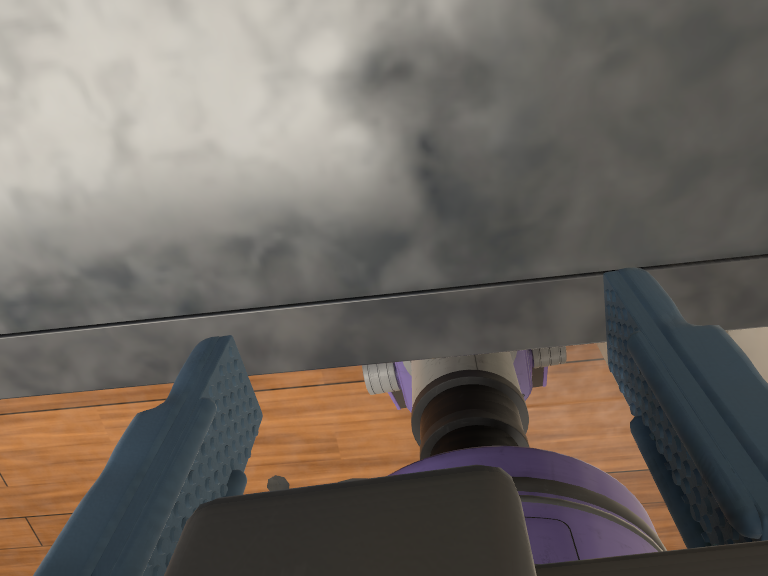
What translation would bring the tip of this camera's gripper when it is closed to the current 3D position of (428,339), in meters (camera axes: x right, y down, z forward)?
(0.019, 0.017, 0.221)

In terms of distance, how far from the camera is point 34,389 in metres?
0.406

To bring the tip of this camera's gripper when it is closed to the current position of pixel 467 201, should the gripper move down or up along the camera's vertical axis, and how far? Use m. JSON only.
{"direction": "up", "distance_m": 0.065}

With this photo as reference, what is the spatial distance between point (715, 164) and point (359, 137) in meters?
0.194

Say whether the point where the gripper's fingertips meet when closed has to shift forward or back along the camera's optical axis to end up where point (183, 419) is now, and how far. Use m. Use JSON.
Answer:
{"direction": "back", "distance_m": 0.030}

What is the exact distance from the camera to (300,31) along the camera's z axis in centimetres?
29.8

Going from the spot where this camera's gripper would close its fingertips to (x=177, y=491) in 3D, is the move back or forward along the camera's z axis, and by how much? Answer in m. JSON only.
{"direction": "back", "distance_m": 0.045}

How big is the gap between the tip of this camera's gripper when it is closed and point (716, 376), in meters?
0.072

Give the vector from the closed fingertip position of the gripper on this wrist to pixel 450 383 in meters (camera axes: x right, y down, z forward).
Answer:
(0.080, 0.112, 0.643)

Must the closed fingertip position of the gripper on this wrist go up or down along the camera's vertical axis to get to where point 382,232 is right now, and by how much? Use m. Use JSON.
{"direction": "up", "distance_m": 0.048}

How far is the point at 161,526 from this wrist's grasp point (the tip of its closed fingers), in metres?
0.076

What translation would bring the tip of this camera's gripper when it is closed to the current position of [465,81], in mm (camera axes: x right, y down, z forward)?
(33, -122, 150)

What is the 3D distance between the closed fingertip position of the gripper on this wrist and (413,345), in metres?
0.224

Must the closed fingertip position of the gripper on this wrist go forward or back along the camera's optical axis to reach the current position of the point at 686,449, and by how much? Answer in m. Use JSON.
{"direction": "back", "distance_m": 0.061}

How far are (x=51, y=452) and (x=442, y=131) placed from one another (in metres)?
1.767

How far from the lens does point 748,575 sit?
0.062 meters

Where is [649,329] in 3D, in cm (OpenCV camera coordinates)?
(5.3, 0.8, 12.0)

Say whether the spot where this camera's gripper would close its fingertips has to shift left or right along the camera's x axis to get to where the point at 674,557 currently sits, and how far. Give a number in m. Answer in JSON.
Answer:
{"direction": "right", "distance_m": 0.022}

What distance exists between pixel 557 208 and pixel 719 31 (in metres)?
0.114

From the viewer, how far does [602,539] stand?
47.5cm
